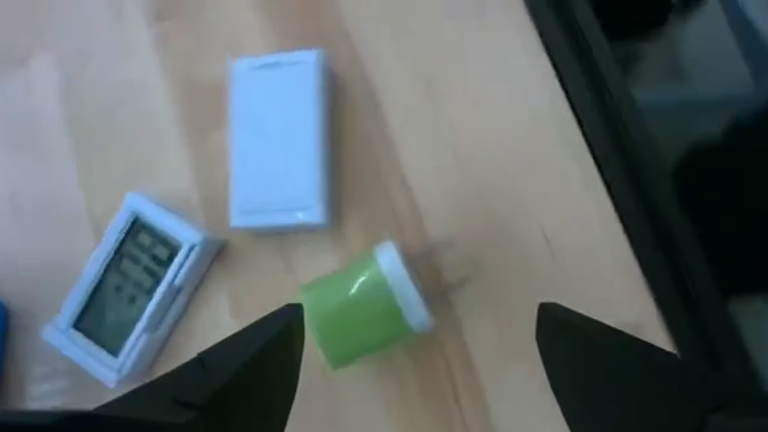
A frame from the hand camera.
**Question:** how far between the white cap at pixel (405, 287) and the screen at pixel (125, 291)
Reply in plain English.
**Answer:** The distance of the white cap from the screen is about 3.9 in.

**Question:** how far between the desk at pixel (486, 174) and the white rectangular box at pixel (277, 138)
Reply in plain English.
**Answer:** The distance of the desk from the white rectangular box is about 2.9 in.

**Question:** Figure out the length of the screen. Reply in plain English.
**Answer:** Taking its longest dimension, the screen measures about 1.8 in.

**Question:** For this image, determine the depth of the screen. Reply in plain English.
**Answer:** The screen is at a depth of 5.9 in.

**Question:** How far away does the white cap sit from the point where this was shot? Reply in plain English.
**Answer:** The camera's distance to the white cap comes out to 4.9 in.

